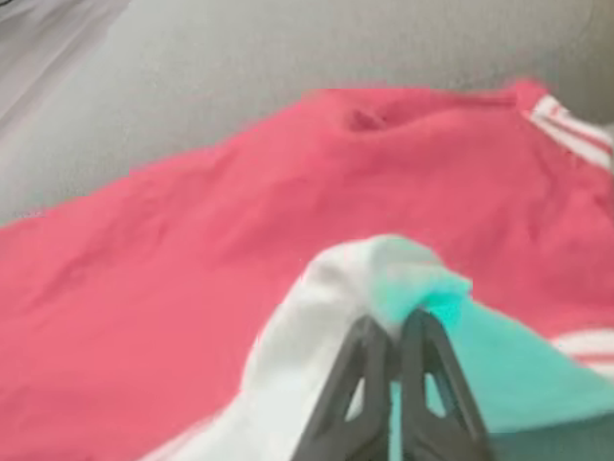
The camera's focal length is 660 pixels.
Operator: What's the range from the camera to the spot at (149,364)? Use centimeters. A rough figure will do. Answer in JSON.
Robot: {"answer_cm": 23}
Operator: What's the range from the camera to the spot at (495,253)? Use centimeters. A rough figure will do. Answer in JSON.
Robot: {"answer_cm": 19}
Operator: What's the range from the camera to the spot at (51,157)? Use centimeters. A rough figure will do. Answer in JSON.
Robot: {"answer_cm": 58}
